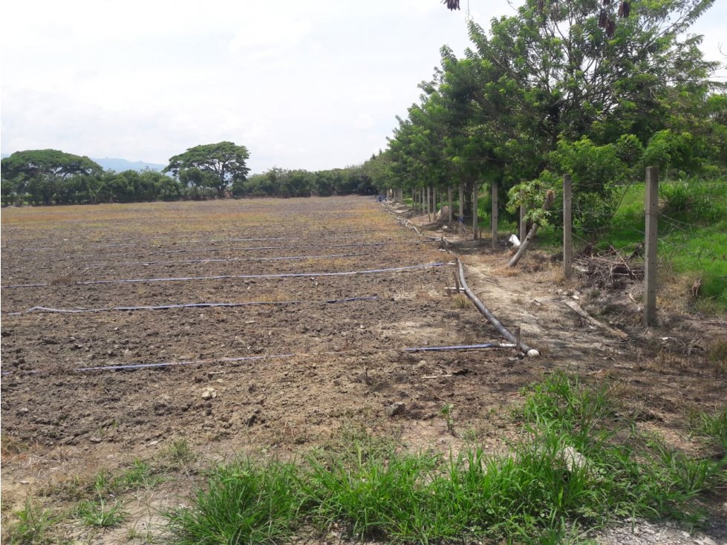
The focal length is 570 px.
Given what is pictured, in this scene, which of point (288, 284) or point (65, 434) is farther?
point (288, 284)

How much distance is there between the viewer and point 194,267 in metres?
12.4

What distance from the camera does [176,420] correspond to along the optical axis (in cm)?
423

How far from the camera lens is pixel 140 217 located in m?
35.4

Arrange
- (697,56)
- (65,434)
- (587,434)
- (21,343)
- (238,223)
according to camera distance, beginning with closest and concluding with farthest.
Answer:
(587,434) → (65,434) → (21,343) → (697,56) → (238,223)

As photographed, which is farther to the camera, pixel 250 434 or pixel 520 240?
pixel 520 240

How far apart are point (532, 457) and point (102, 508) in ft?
7.57

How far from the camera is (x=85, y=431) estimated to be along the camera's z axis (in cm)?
411

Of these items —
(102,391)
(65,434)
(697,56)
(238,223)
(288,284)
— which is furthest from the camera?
(238,223)

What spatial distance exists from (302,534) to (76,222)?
114 feet

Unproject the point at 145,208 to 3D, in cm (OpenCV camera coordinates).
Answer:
(-2004, -592, 5269)

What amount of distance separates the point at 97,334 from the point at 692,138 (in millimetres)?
10218

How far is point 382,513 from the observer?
9.21 ft

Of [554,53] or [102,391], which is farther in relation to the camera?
[554,53]

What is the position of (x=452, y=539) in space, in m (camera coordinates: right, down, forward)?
(0.42, 1.27, 2.72)

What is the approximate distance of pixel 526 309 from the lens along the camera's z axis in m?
7.61

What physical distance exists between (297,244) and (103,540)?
1400cm

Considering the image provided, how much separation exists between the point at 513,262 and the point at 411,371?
6287mm

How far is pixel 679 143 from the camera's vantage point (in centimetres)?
954

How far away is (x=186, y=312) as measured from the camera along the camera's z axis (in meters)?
7.96

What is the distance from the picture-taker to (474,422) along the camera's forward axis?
395 cm

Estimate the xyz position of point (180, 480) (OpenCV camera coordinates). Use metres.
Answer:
(-1.07, 1.21, 3.35)

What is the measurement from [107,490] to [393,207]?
1527 inches
